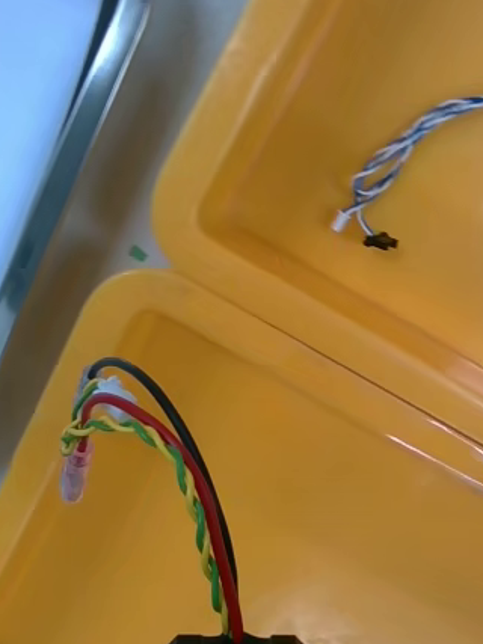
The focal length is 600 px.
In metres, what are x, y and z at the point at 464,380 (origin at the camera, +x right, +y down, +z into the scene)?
(0.083, 0.022, 0.221)

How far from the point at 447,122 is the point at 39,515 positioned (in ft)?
0.764

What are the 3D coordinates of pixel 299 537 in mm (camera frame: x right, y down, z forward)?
(29, 109, 293)

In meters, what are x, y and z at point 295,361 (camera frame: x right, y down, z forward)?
(0.019, 0.014, 0.210)

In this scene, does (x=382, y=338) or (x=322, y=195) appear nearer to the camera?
(x=382, y=338)

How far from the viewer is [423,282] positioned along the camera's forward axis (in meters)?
0.266

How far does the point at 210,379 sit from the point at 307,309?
0.088 metres

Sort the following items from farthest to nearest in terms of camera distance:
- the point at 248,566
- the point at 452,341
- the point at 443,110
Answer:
1. the point at 248,566
2. the point at 452,341
3. the point at 443,110

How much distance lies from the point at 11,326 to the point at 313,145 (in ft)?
0.487

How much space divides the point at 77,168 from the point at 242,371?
0.372 ft

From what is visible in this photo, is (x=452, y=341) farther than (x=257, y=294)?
Yes

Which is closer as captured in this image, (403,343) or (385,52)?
(403,343)

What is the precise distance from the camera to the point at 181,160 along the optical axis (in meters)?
0.199

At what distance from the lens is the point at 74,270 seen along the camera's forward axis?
278 millimetres

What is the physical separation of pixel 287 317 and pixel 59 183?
0.349ft

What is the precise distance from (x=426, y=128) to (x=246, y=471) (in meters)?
0.173

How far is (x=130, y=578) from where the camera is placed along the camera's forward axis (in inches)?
11.97

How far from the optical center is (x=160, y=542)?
0.980 ft

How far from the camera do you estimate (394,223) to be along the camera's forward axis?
10.30 inches

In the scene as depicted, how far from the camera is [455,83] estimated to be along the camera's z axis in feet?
0.819

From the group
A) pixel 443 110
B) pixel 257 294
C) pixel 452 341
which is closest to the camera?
pixel 257 294

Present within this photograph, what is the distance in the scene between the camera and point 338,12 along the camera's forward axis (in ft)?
0.812

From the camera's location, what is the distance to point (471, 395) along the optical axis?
0.690 ft
